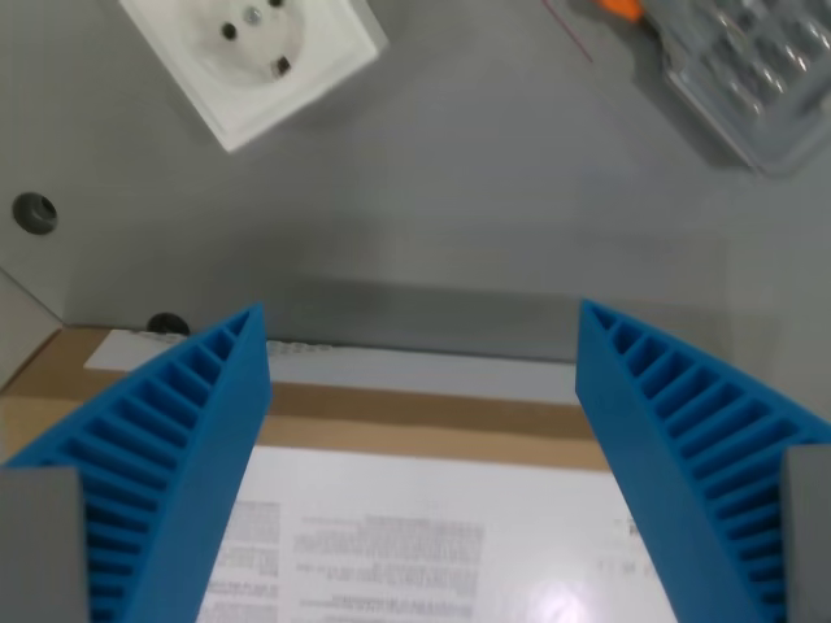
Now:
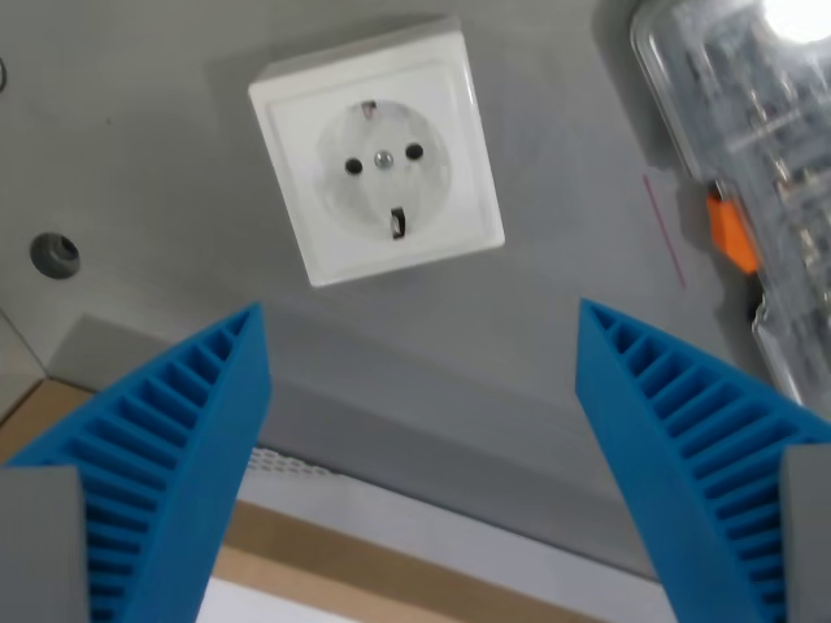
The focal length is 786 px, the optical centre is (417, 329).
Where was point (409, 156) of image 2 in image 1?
[273, 3]
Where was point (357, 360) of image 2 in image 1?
[319, 231]
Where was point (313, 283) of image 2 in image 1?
[227, 149]
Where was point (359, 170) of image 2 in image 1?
[234, 33]
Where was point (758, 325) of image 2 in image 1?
[669, 72]
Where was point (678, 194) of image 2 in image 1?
out of view
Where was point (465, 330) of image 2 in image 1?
[404, 171]
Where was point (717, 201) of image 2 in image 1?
out of view
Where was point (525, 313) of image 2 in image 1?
[453, 137]
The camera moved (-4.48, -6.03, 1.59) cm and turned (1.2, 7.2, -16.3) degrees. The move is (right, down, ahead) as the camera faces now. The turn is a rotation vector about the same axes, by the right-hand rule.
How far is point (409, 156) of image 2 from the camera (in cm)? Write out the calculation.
Match in image 1: (273, 3)
Lens distortion: small
With the camera's turn undone = (273, 3) rotated by (-1.2, -7.2, 16.3) degrees = (269, -27)
Shift in y = -27 - 156 = -183 px
Pixels from centre = -27 - 329 = -356 px
Depth = (focal length × move down - pixels from centre × move ahead) / shift = (786 × (-6.03) - (-356) × 1.59) / (-183) = (-4739.58 - (-566.04)) / (-183) = -4173.54 / (-183) = 22.8 cm
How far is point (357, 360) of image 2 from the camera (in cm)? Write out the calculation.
Match in image 1: (319, 231)
Lens distortion: small
With the camera's turn undone = (319, 231) rotated by (-1.2, -7.2, 16.3) degrees = (248, 207)
Shift in y = 207 - 360 = -153 px
Pixels from centre = 207 - 329 = -122 px
Depth = (focal length × move down - pixels from centre × move ahead) / shift = (786 × (-6.03) - (-122) × 1.59) / (-153) = (-4739.58 - (-193.98)) / (-153) = -4545.6 / (-153) = 29.7 cm
